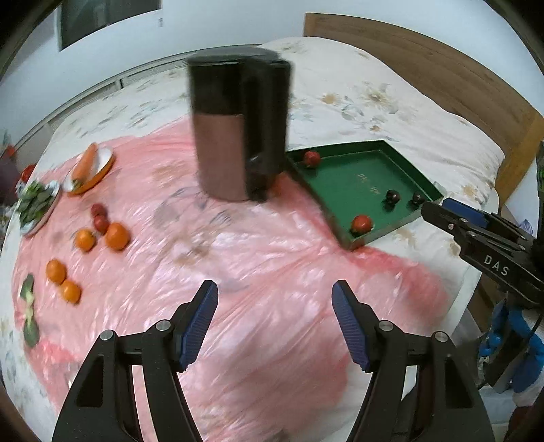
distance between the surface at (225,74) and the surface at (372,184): 34 cm
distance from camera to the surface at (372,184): 39 cm
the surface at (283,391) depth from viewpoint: 17 cm
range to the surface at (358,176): 40 cm
